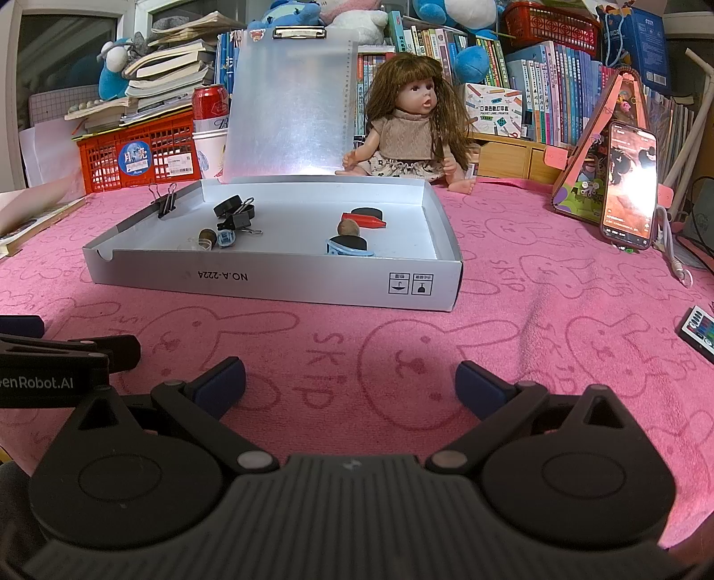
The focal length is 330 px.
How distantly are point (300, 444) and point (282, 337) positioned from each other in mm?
73

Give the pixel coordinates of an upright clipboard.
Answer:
[290, 103]

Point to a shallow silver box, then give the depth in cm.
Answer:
(277, 285), 21.0 cm

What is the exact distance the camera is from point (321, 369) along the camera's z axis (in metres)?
0.166

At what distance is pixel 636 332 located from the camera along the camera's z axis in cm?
18.2

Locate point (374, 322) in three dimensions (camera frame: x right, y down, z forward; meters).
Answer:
(0.013, 0.023, 0.201)

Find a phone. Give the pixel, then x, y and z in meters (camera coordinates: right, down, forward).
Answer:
(629, 188), at (0.362, -0.126, 0.308)

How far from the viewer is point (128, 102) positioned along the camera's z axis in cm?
48.6

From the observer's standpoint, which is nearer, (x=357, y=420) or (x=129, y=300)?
(x=357, y=420)

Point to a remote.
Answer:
(699, 333)

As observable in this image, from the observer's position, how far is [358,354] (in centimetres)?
17.6

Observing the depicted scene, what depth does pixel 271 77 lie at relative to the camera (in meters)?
0.515

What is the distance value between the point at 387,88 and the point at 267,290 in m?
0.407

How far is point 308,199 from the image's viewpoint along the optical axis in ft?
1.316

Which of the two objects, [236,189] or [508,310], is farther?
[236,189]

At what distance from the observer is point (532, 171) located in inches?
21.96

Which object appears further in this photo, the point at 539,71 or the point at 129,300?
the point at 539,71

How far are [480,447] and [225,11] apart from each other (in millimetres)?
1069

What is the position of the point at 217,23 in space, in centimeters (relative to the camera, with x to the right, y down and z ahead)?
(-26.0, -50.2, 45.4)

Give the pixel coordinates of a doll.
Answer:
[408,130]

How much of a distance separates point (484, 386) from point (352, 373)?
3.00 inches

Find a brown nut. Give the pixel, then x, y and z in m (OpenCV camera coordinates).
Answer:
(348, 229), at (-0.003, -0.049, 0.294)

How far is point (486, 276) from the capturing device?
254 mm
